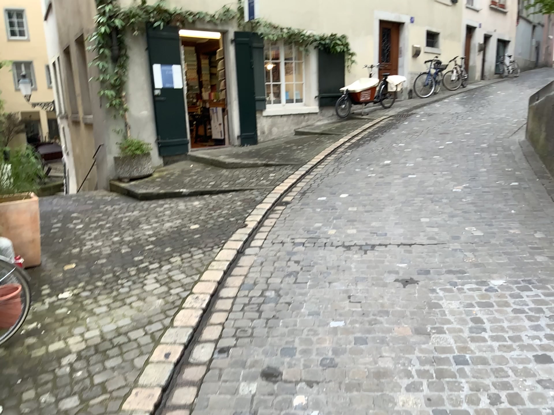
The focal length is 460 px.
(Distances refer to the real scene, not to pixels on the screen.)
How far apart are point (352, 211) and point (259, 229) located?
3.44ft

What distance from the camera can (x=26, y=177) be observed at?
4176mm

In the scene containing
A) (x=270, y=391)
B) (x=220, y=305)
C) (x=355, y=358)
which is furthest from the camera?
(x=220, y=305)

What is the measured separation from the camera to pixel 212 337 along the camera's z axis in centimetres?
280

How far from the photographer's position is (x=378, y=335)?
268 cm

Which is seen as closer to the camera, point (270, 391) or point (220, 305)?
point (270, 391)

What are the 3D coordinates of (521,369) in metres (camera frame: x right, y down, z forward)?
(1.24, 0.81, 2.29)

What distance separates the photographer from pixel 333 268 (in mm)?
3660

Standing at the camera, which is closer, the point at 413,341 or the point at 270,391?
the point at 270,391

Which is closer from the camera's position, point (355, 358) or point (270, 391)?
point (270, 391)

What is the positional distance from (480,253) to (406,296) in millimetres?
985

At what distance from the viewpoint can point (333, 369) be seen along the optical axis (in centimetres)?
241

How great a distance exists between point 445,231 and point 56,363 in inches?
130

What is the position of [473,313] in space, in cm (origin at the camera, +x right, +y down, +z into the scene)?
(123, 65, 282)

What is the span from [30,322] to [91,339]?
23.6 inches

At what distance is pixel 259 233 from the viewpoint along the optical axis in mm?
4598

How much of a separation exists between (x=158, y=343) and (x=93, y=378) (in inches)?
15.8

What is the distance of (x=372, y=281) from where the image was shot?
3.38 m

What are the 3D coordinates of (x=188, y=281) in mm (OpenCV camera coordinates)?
(-643, 562, 3527)

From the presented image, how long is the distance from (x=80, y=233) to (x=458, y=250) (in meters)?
3.79

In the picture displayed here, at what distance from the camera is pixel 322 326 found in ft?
9.29

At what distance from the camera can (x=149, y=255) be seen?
4141 mm

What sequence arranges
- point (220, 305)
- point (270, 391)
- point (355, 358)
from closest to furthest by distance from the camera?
point (270, 391) → point (355, 358) → point (220, 305)
